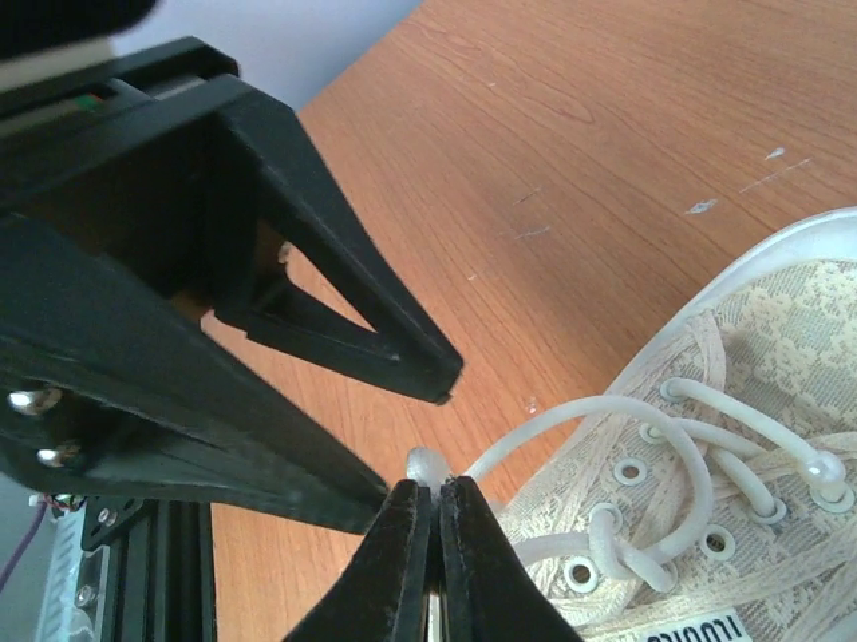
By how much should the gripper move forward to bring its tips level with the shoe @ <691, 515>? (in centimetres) 3.0 cm
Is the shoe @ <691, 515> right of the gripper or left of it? right
